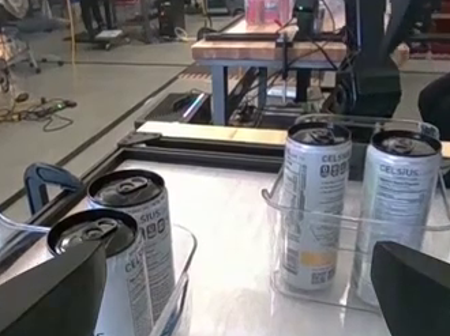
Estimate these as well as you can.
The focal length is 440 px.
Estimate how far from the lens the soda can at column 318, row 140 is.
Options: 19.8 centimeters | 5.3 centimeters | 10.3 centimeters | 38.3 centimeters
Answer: 38.3 centimeters
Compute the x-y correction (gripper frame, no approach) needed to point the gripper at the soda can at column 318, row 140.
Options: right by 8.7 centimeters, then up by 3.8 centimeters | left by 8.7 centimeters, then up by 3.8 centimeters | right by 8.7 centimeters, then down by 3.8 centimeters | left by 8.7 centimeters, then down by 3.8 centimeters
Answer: right by 8.7 centimeters, then down by 3.8 centimeters
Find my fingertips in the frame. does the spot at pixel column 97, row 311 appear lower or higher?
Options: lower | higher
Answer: lower
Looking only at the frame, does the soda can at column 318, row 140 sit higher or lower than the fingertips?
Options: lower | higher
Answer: higher
